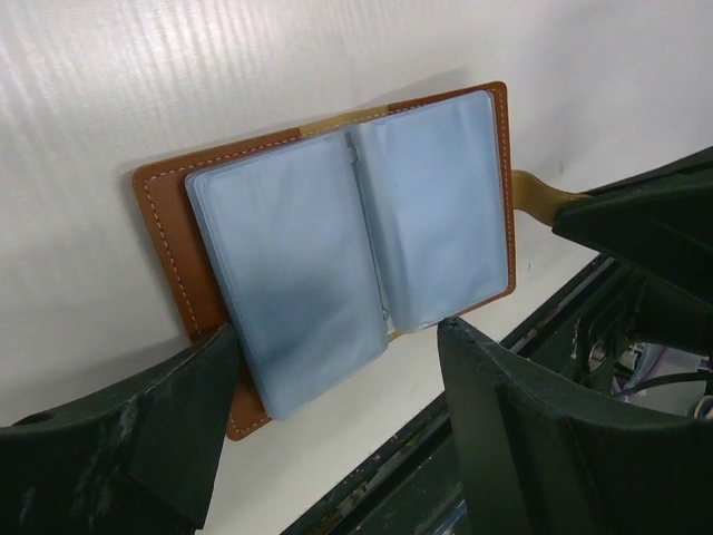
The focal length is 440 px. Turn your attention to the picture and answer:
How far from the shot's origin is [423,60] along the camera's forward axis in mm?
189

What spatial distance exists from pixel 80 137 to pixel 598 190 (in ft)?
0.65

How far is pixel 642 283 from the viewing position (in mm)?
393

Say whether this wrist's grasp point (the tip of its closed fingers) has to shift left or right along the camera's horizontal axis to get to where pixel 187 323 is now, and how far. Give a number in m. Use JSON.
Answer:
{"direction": "left", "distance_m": 0.050}

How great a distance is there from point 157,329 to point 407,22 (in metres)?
0.15

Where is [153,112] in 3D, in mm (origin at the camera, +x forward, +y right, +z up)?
(126, -60, 47)

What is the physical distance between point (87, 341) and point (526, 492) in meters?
0.12

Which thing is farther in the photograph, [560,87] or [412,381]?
[560,87]

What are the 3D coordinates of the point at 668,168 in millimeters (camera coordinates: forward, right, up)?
(176, 126, 42)

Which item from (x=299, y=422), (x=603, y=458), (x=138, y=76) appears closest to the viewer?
(x=603, y=458)

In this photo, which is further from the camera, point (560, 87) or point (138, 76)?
point (560, 87)

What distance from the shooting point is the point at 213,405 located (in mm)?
120

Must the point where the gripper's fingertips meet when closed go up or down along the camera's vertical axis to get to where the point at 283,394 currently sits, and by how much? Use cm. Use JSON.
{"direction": "down", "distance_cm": 2.6}

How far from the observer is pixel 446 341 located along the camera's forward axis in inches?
5.64

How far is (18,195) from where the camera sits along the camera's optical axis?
0.11 metres

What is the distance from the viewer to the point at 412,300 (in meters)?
0.18

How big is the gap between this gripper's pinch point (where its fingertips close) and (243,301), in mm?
34

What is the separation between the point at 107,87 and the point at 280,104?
2.10 inches

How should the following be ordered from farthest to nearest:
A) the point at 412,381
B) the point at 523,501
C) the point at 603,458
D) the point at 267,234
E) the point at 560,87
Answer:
the point at 560,87 → the point at 412,381 → the point at 267,234 → the point at 523,501 → the point at 603,458

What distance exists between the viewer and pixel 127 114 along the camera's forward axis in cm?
12.2

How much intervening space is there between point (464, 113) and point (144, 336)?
145mm

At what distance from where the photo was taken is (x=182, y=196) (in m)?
0.13

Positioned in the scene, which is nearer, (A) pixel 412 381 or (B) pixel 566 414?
(B) pixel 566 414

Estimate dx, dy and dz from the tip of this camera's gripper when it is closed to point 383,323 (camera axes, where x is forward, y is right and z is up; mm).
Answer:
(39, 17, -3)

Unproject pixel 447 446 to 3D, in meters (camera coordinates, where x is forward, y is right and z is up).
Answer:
(0.265, 0.054, -0.106)

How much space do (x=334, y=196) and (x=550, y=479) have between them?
117 millimetres

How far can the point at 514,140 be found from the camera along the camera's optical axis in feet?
0.80
